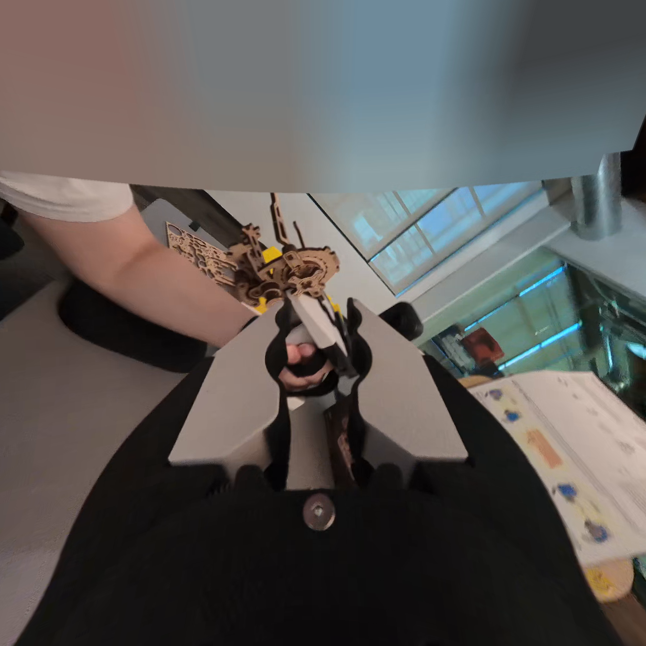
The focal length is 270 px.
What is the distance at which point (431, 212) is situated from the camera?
3.120 meters

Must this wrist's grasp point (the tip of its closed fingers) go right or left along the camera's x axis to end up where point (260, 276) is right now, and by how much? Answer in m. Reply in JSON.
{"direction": "left", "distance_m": 0.039}

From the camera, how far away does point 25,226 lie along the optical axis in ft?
1.563

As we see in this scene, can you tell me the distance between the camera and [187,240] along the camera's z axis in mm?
608

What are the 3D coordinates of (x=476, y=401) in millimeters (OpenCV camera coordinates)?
(43, 22, 77)

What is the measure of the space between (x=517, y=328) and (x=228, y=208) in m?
4.698

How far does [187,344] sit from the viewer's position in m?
0.416

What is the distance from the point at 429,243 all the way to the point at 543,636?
371.2cm

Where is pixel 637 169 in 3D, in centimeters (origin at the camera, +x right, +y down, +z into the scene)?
(309.8, -150.9, 266.8)

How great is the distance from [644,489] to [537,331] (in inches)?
208.08

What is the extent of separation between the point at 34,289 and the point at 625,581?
82.3cm

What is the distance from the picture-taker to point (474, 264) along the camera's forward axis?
11.191ft

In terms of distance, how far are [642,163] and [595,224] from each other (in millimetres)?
762

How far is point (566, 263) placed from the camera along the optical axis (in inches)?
146.93

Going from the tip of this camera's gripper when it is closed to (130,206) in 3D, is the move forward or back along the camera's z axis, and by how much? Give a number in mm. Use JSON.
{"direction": "forward", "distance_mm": 164}

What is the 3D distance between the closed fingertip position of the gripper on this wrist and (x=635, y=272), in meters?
3.552

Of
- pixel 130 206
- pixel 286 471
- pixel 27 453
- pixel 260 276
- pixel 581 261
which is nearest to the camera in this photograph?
pixel 260 276

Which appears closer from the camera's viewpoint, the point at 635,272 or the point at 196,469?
the point at 196,469

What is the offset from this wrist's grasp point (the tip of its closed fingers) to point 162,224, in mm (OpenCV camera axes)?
(-341, -196, 424)

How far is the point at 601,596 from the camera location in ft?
1.094

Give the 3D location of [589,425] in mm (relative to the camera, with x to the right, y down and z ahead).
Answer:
(456, 176, 464)

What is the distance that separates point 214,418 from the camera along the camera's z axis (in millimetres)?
72

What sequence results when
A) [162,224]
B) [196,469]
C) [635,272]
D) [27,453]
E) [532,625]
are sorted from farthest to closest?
[635,272] → [162,224] → [27,453] → [196,469] → [532,625]

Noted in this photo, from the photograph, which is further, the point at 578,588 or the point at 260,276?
the point at 260,276

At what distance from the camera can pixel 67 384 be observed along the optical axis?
0.930ft

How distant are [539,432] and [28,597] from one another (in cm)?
65.1
